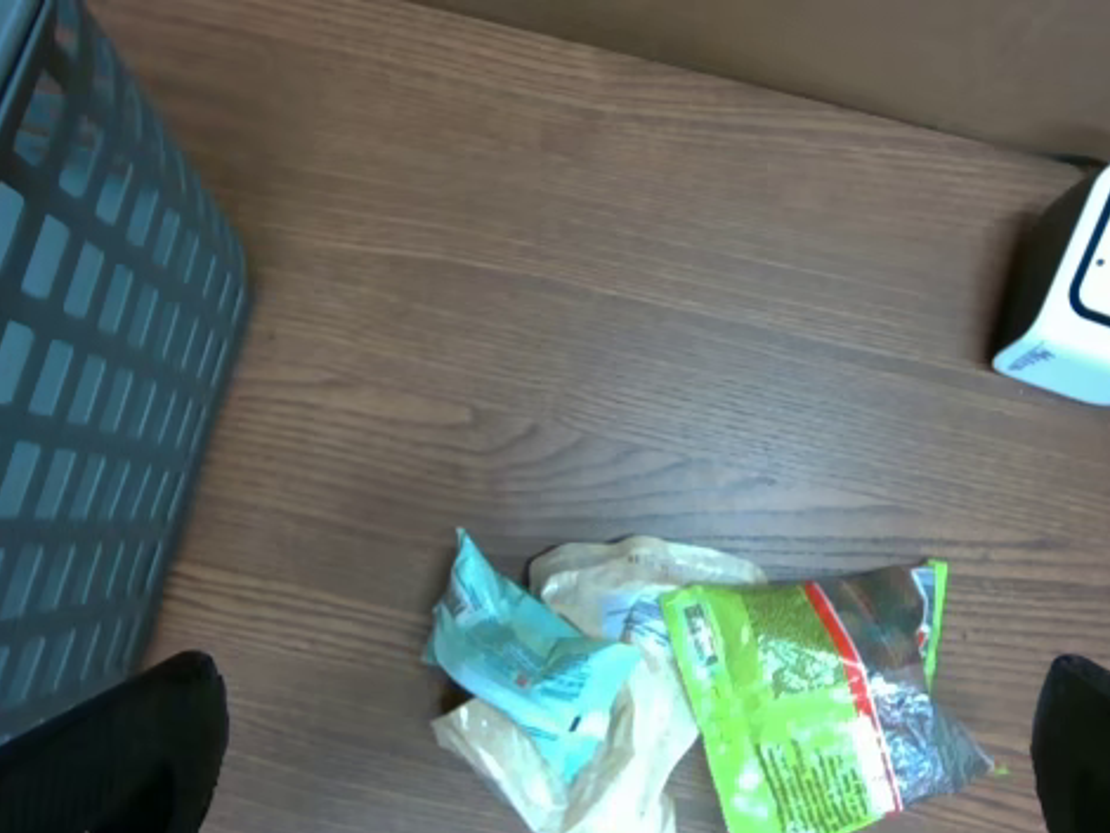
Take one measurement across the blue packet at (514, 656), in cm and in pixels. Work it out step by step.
True size: about 10.5 cm
Endpoints: (437, 603), (608, 721)
Size in the image = sqrt((608 - 437)^2 + (721 - 603)^2) = 208 px
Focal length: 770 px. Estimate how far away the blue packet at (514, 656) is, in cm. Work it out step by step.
Depth = focal length * true size / size in the image = 770 * 10.5 / 208 = 38.9 cm
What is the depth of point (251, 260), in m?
0.465
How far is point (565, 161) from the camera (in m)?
0.489
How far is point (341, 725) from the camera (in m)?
0.429
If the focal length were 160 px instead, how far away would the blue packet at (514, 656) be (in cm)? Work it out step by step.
Depth = focal length * true size / size in the image = 160 * 10.5 / 208 = 8.1 cm
